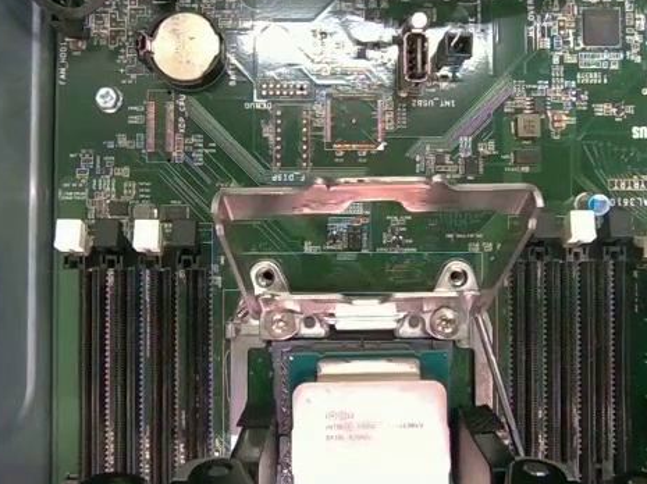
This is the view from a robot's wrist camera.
Measure the straight-line distance from the green motherboard at 351,84 to the cpu at 372,456. Measure in cm. -> Roughly 10.7 cm
Where along the depth axis is the round battery at 187,46, counting from the camera? Measure in cm. -> Roughly 15.7 cm
How far does the metal bracket at 376,195 lie from the point of view of this shot? Measure in cm. -> Roughly 16.3 cm
What depth would a depth sensor at the camera report for the green motherboard at 351,84? Measure in cm. -> Roughly 16.2 cm
Depth estimate for the spot at 618,433, please. Measure in cm. -> Roughly 16.0 cm
The cpu at 372,456 — depth? Measure in cm. -> Roughly 15.4 cm
i need the depth for the spot at 509,212
Measure in cm. -> Roughly 16.1 cm
How far is the metal bracket at 376,195 located from the round battery at 187,46? Measure in cm. -> Roughly 7.0 cm
